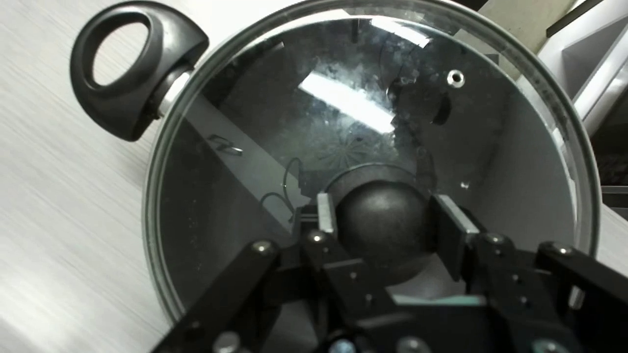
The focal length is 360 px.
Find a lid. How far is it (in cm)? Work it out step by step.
Position in the image: (352, 85)
Edge pixels: (149, 175), (571, 107)
Size in the image = sqrt((571 - 149)**2 + (175 - 107)**2) = 427 px
True size ~ 24.4 cm
Depth = focal length * true size / size in the image = 360 * 24.4 / 427 = 20.6 cm
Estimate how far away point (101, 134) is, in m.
0.309
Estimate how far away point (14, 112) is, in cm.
30.8
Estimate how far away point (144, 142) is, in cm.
30.8
